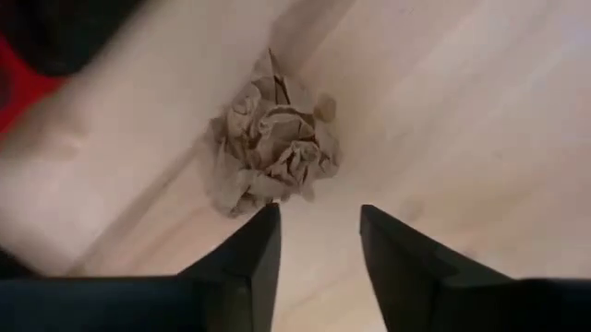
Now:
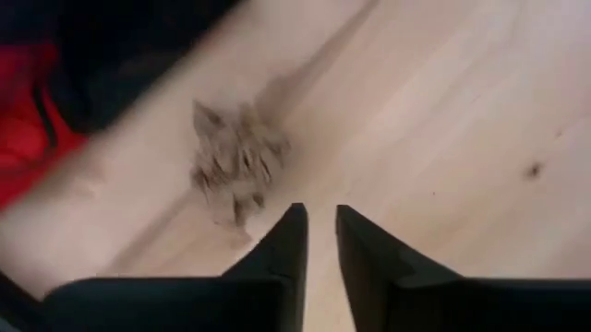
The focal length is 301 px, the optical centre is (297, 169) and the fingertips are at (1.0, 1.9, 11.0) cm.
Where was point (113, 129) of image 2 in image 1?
[92, 70]
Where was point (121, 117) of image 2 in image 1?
[100, 56]
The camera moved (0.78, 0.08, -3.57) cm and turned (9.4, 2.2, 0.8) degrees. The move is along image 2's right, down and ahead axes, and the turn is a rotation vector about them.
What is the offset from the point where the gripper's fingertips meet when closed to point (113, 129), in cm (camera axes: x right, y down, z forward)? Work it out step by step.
Same point in image 1: (92, 70)
Lens distortion: small
Without the rotation = (92, 70) rotated by (-9.4, -2.2, -0.8) degrees = (82, 123)
Disparity in x = 82 - 113 = -31 px
Pixels from centre = 82 - 297 = -215 px
Depth = (focal length × move right - pixels from centre × move ahead) / disparity = (301 × 0.78 - (-215) × (-3.57)) / (-31) = (234.78 - 767.55) / (-31) = -532.77 / (-31) = 17.2 cm
Right of the camera ≈ -10.7 cm
Down from the camera ≈ -2.3 cm
From the fingertips = (right, down, depth) - fingertips = (-10.7, -2.3, 17.2) - (1.0, 1.9, 11.0) = (-11.7, -4.2, 6.2) cm
If I closed now, would that point be between the fingertips? no
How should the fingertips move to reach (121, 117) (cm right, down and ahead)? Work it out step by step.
Same point in image 1: (100, 56)
Lens distortion: small
Without the rotation = (100, 56) rotated by (-9.4, -2.2, -0.8) degrees = (91, 110)
Disparity in x = 91 - 121 = -30 px
Pixels from centre = 91 - 297 = -206 px
Depth = (focal length × move right - pixels from centre × move ahead) / disparity = (301 × 0.78 - (-206) × (-3.57)) / (-30) = (234.78 - 735.42) / (-30) = -500.64 / (-30) = 16.7 cm
Right of the camera = (x - centre x) × depth / focal length = (121 - 297) × 16.7 / 301 = -9.8 cm
Down from the camera = (y - centre y) × depth / focal length = (117 - 169) × 16.7 / 301 = -2.9 cm
From the fingertips = (right, down, depth) - fingertips = (-9.8, -2.9, 16.7) - (1.0, 1.9, 11.0) = (-10.8, -4.8, 5.7) cm
If I closed now, would that point be between the fingertips? no
